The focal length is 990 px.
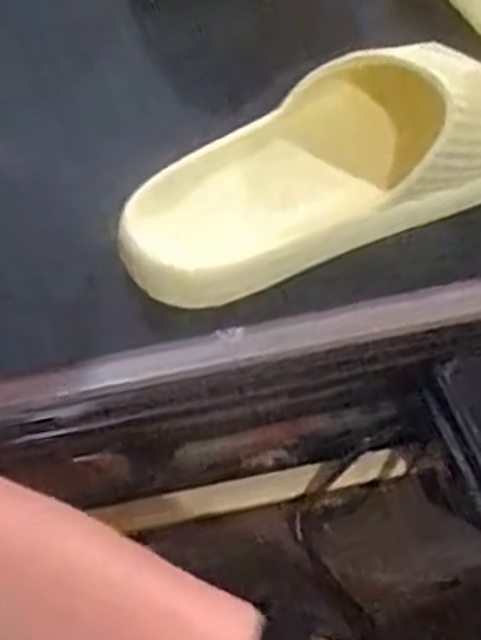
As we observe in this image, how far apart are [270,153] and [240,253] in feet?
0.26

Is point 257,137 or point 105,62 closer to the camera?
point 257,137

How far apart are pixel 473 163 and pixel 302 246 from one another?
0.10 m

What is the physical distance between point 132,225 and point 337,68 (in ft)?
0.45

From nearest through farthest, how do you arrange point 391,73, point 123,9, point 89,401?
point 89,401 < point 391,73 < point 123,9

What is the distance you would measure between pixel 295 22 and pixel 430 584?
35.9 cm

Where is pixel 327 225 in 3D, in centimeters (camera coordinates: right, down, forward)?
(3.9, -4.3, 44.9)

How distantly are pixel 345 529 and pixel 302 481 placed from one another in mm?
33

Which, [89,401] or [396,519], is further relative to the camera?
[396,519]

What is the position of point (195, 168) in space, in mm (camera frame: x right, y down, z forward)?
(-22, -73, 475)

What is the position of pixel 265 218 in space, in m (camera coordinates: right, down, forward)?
(0.012, -0.047, 0.455)

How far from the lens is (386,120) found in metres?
0.51

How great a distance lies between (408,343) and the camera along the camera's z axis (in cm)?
46.7

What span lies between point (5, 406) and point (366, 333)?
0.17m

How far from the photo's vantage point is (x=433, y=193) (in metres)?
0.47

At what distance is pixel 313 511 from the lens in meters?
0.51

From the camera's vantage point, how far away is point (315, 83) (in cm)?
49.1

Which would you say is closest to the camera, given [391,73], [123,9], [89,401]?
[89,401]

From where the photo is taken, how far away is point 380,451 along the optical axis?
523 mm

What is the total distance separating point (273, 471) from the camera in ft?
1.71

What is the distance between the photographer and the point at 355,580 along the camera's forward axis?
0.50 metres

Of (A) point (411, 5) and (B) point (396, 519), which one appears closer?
(B) point (396, 519)

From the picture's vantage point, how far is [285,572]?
1.641ft
